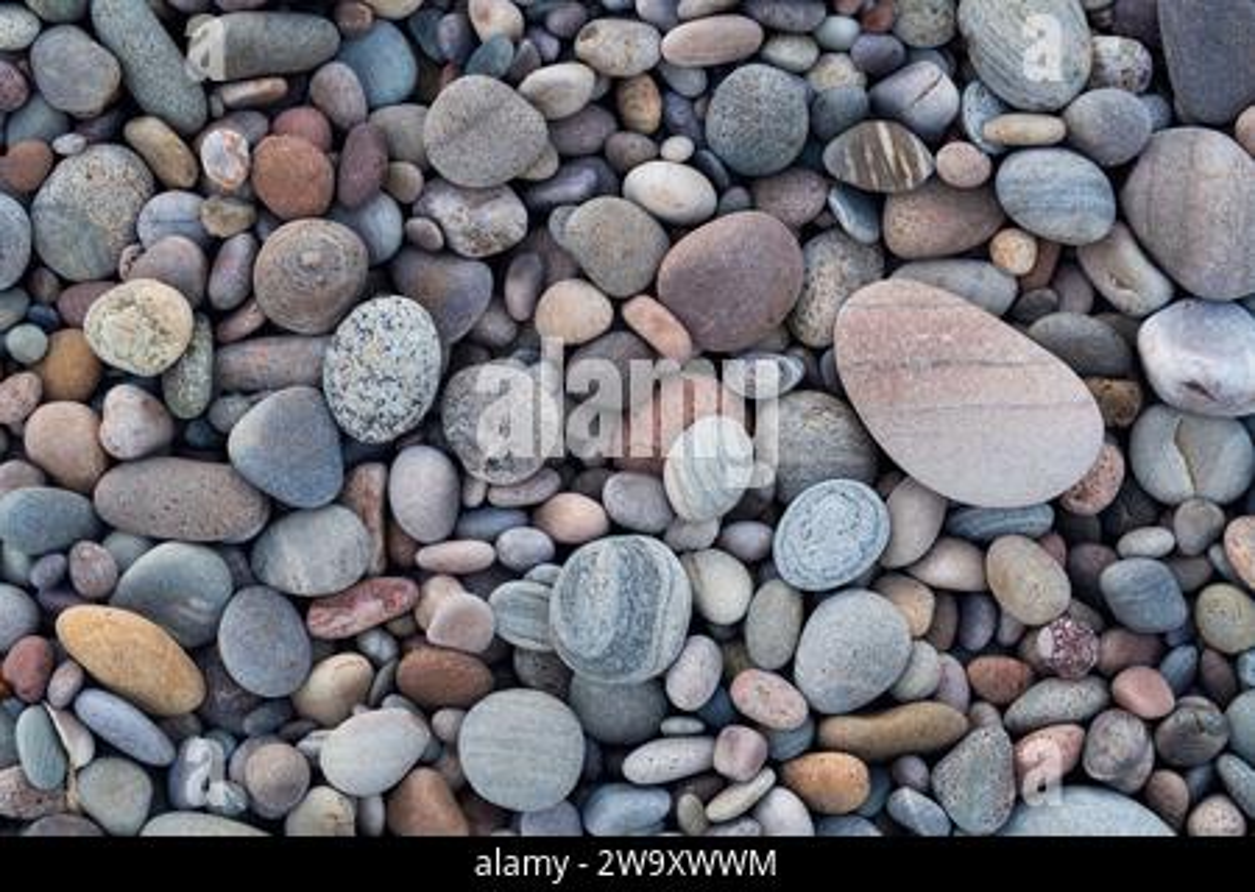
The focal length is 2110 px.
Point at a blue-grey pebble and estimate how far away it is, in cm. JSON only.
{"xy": [1086, 815], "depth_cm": 79.9}
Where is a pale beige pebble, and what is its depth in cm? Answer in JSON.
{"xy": [140, 327], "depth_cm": 80.1}
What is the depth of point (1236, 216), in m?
0.815
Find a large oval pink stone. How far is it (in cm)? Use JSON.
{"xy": [963, 397], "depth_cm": 81.6}
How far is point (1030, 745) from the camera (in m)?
0.806
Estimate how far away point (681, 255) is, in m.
0.823
